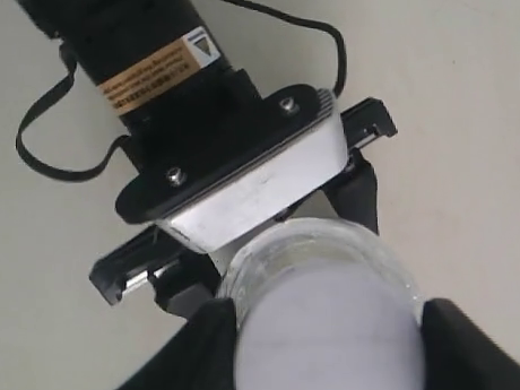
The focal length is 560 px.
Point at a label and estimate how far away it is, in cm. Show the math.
Pixel: (193, 52)
Edges: (109, 102), (212, 41)
Size in the image = √((212 − 109)² + (102 − 41)²) = 120 px
Real size ≈ 5.3 cm
Distance = focal length × real size / size in the image = 560 × 5.3 / 120 = 24.7 cm
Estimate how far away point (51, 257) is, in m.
0.34
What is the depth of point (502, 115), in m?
0.36
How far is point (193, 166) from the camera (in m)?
0.20
